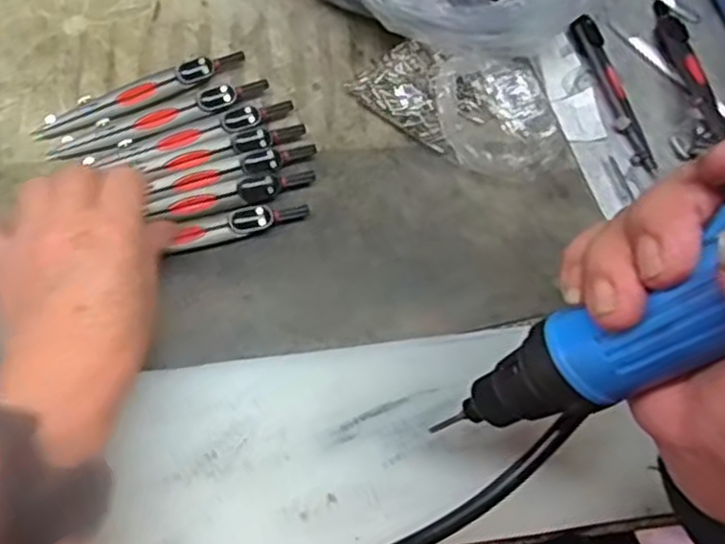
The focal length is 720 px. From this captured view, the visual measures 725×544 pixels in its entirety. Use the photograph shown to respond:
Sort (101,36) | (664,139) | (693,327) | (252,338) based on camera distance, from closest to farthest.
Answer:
(693,327) → (252,338) → (101,36) → (664,139)

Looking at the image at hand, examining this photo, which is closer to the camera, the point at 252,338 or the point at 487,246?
the point at 252,338

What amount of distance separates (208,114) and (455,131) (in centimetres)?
13.8

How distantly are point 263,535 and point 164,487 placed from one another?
0.157 feet

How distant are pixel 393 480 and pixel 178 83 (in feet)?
0.798

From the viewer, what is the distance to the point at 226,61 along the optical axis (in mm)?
423

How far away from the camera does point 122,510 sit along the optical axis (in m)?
0.304

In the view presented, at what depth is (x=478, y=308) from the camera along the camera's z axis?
1.303ft

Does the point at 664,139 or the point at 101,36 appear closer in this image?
the point at 101,36

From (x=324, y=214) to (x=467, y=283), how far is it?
0.273ft

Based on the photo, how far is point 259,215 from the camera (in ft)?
1.234

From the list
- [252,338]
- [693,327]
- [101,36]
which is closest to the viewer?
[693,327]

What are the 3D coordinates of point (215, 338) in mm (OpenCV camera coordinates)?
(-75, 33, 356)

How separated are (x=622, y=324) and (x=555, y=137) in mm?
228

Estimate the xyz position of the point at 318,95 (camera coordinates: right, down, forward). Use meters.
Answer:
(-0.029, -0.107, 0.435)

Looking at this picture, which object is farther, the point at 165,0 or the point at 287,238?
the point at 165,0

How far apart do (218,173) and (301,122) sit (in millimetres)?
65

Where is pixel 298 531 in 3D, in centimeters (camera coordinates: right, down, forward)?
(-3.1, 11.3, 32.4)

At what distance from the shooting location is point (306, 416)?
0.345 m

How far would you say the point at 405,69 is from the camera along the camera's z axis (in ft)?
1.440

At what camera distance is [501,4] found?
1.441ft

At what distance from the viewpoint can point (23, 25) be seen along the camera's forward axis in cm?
40.8

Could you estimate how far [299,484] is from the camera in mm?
332
